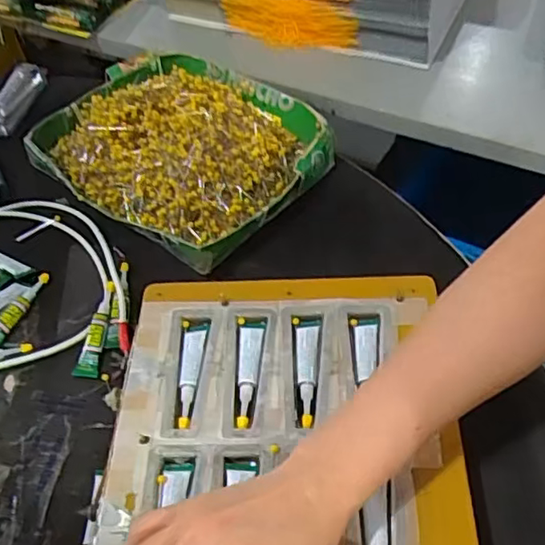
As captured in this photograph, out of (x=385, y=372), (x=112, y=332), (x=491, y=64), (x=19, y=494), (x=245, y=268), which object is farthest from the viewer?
(x=491, y=64)

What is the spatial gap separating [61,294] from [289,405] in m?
0.251

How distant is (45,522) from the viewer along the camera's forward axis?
0.412 m

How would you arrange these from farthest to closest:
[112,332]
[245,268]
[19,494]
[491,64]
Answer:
[491,64]
[245,268]
[112,332]
[19,494]

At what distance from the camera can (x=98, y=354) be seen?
1.620ft

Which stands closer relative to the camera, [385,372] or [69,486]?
[385,372]

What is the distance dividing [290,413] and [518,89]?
0.518 meters

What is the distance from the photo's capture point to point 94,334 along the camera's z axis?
0.502 m

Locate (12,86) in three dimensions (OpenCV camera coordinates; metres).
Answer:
(-0.300, -0.213, 0.732)

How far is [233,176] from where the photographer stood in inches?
23.14

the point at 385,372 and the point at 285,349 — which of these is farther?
the point at 285,349

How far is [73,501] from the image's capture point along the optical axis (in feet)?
1.380

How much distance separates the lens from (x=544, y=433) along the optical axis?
0.435 metres

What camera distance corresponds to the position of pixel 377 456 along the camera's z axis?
0.321 meters

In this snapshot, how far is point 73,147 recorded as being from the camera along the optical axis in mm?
643

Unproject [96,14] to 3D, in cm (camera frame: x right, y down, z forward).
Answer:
(-22.8, -33.3, 82.5)

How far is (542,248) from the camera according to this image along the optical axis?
32.8 cm

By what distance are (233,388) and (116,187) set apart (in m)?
0.259

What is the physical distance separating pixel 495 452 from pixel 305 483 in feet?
0.579

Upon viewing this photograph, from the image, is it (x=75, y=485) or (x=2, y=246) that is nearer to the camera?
(x=75, y=485)

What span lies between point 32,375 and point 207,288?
0.515 ft

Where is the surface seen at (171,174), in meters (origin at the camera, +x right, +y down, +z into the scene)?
(-0.093, -0.090, 0.575)

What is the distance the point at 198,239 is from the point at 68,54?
0.434 meters
